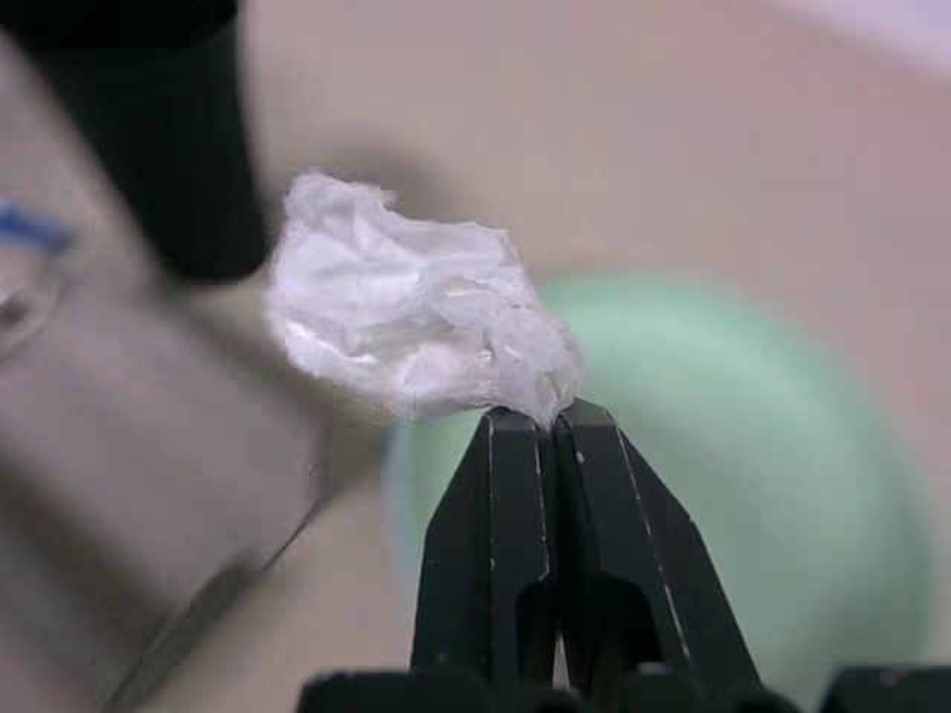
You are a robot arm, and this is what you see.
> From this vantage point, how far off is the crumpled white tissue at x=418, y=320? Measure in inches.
About 4.1 in
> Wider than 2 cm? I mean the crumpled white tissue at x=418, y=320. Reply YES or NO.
YES
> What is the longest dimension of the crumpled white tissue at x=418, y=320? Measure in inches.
About 2.5 in
